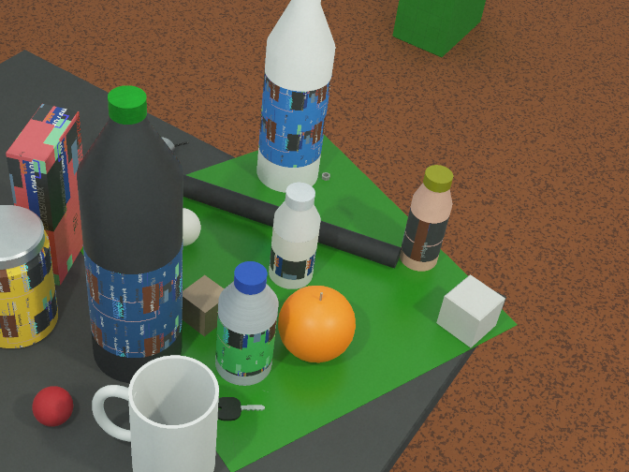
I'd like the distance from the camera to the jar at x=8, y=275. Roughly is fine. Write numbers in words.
eighty-seven centimetres

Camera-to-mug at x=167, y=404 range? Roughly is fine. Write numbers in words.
eighty-seven centimetres

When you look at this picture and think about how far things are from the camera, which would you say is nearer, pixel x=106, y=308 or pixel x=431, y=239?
pixel x=106, y=308

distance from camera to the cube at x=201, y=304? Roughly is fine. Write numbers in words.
ninety-six centimetres

